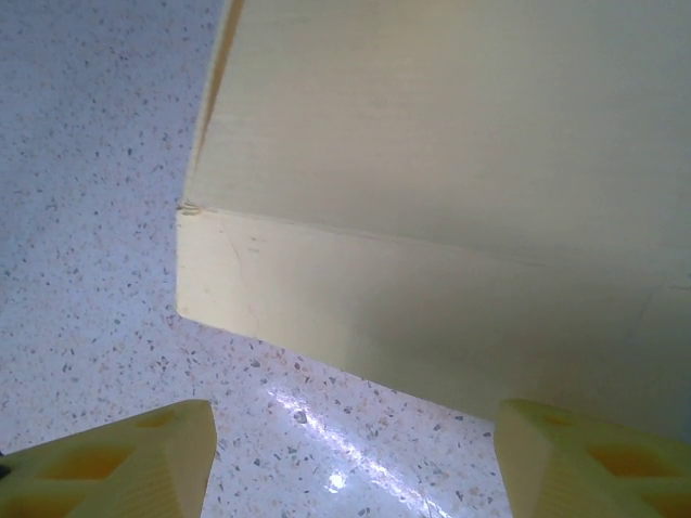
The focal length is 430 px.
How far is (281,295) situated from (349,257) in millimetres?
27

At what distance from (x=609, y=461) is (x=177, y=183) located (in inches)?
8.12

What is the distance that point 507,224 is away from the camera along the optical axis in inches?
3.95

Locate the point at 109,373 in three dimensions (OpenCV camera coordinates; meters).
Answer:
(-0.122, 0.059, 0.217)

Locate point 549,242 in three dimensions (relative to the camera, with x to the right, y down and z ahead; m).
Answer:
(0.046, -0.004, 0.096)

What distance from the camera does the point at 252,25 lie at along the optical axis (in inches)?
5.73

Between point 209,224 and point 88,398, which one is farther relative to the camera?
point 88,398

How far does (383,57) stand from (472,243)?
60mm

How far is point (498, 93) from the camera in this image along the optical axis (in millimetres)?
106

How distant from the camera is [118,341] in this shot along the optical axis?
0.712ft

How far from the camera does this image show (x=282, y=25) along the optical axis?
139mm

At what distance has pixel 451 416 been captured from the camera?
14.2cm

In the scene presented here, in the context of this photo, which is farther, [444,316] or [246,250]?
[246,250]

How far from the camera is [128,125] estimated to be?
0.237 metres

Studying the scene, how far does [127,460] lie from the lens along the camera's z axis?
66 mm

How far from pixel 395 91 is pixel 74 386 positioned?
8.89 inches

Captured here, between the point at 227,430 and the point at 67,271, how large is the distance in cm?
14.2

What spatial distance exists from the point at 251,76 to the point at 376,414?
126 millimetres

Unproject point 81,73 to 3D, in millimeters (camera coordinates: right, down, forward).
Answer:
(-165, -116, 264)

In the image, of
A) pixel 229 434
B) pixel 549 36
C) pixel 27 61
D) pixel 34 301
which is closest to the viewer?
pixel 549 36

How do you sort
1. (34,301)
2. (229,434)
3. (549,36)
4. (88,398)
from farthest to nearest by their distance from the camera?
(34,301) → (88,398) → (229,434) → (549,36)

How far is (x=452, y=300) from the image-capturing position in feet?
0.348

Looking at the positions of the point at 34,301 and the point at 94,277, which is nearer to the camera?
the point at 94,277
